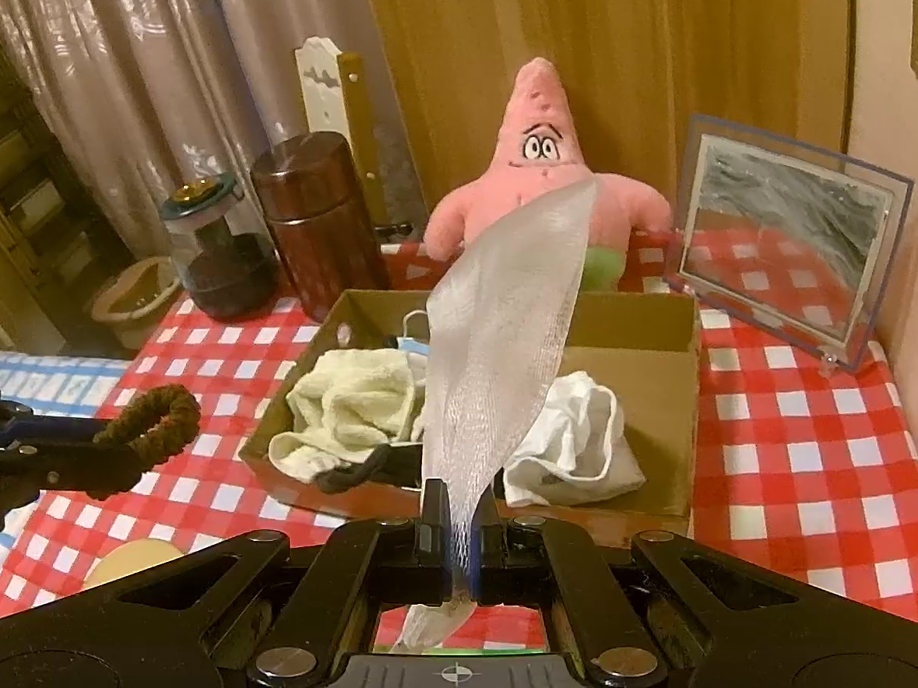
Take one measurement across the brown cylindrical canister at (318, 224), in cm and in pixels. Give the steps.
Physical size: about 10.4 cm
Opposite edges: (275, 240), (366, 207)
Apparent size = sqrt((366 - 275)^2 + (240 - 207)^2) = 97 px
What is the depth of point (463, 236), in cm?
57.2
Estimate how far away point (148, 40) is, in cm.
144.2
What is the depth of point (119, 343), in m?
1.919
